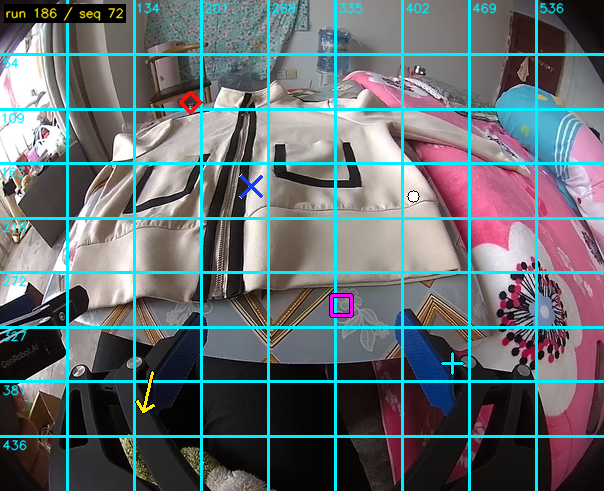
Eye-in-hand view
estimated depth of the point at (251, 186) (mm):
287
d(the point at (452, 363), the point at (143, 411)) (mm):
101
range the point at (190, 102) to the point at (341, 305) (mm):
2165
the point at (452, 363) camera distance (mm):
63
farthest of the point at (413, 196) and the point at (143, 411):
point at (413, 196)
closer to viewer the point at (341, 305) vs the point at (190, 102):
point at (341, 305)
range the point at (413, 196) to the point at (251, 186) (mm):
203
